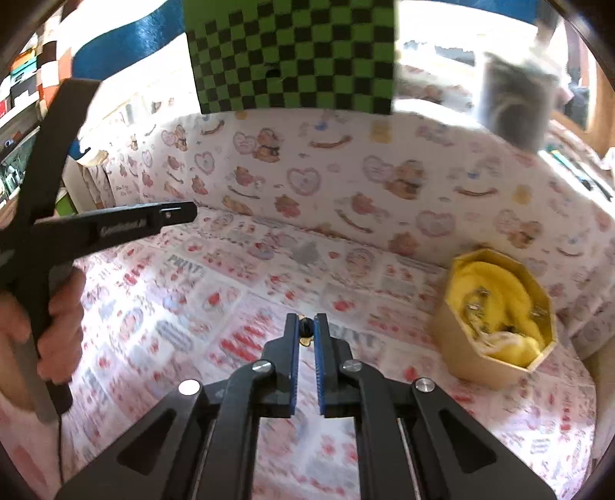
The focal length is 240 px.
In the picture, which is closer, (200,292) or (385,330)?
(385,330)

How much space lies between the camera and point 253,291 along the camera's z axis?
206 mm

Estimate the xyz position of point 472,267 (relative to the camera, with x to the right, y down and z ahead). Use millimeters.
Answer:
(152, 7, 176)

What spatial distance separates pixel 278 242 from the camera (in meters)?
0.250

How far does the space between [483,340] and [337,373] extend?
111 mm

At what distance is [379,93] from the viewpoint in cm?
11.9

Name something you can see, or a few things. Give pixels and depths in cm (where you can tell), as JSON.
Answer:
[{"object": "gold octagonal jewelry box", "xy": [496, 310], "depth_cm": 15.7}, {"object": "green checkered board", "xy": [292, 54]}]

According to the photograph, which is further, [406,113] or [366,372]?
[406,113]

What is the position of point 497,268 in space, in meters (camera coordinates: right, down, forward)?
(0.180, 0.008, 0.168)

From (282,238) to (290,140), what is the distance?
0.342 feet

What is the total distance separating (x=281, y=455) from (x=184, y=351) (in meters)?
0.109

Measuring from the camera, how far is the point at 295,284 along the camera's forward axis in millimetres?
212

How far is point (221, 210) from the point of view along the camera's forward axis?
299 millimetres

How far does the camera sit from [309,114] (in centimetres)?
16.7

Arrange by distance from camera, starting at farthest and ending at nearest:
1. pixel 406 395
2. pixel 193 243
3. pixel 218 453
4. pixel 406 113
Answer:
1. pixel 193 243
2. pixel 406 113
3. pixel 406 395
4. pixel 218 453

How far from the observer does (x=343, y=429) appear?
0.400ft

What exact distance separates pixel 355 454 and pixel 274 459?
0.051 m

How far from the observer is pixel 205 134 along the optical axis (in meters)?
0.218
